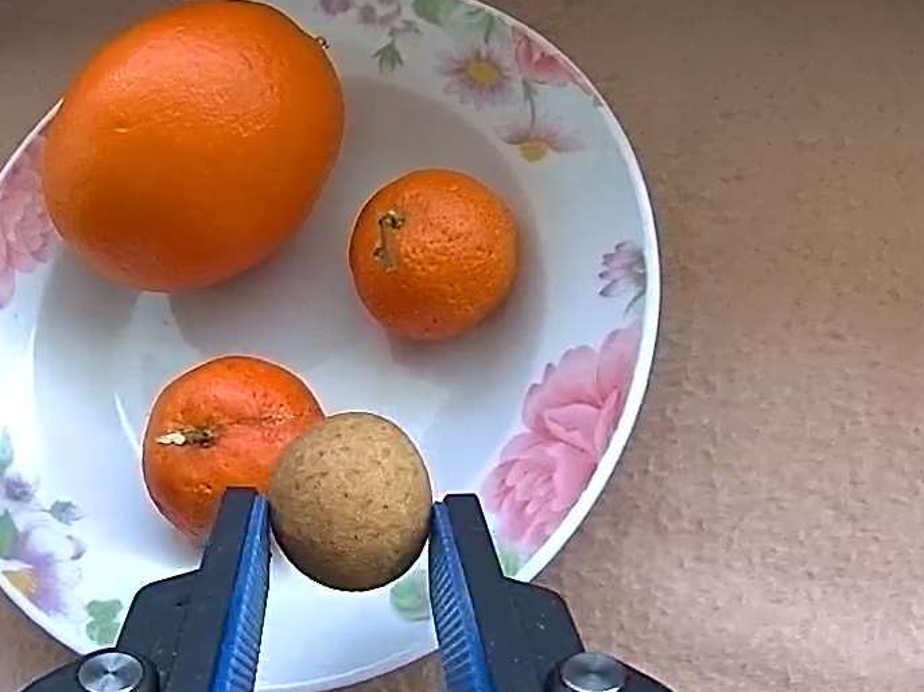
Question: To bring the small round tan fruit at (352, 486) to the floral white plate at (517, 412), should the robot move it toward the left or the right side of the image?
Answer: right

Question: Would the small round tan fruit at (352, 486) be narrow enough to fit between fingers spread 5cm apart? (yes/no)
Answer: yes

